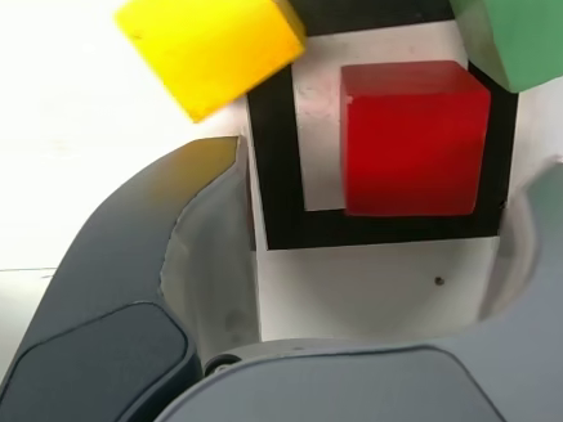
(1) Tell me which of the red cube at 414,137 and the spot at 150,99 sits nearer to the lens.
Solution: the red cube at 414,137
